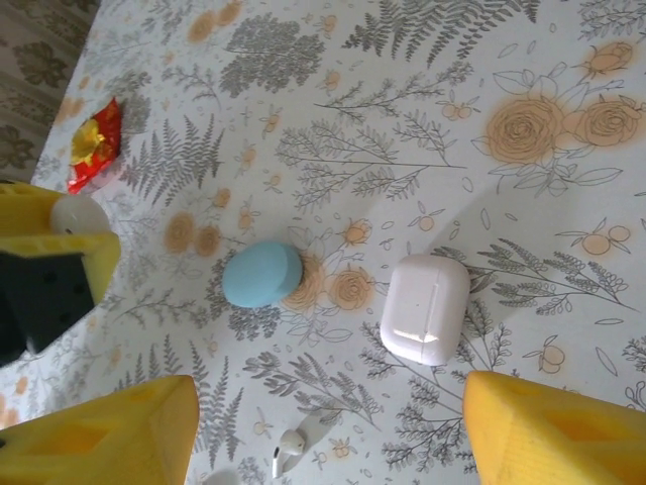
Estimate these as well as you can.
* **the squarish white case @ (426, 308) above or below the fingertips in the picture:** above
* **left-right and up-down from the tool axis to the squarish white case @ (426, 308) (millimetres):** right 54 / down 50
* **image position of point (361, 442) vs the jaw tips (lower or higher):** lower
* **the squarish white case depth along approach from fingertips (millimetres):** 107
